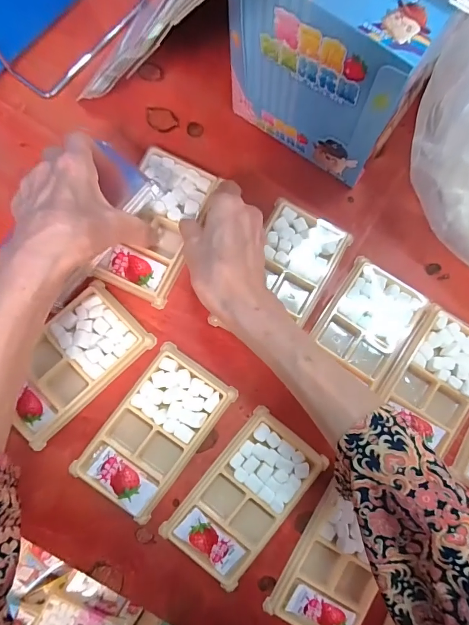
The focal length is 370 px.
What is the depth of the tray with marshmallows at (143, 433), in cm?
31.8
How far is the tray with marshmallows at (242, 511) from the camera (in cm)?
31.8
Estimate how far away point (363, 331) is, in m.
0.334
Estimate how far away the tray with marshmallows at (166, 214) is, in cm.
34.2
